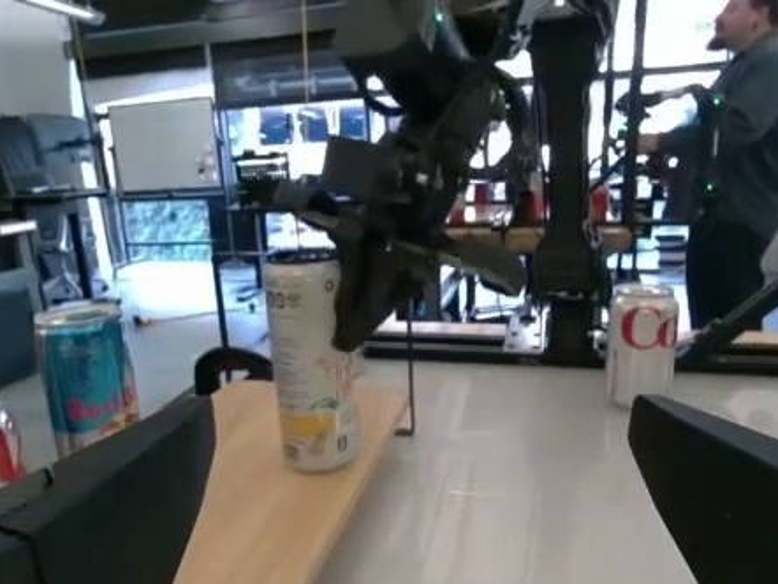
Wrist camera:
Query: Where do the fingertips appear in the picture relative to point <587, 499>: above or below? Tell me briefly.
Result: The fingertips appear above point <587, 499> in the picture.
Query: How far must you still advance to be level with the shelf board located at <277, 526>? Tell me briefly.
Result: Roughly 200 mm.
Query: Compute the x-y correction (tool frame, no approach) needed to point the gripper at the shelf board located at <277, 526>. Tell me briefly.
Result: About 70 mm to the left and 192 mm down.
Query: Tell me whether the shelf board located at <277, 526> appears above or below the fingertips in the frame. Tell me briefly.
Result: The shelf board located at <277, 526> appears below the fingertips in the frame.
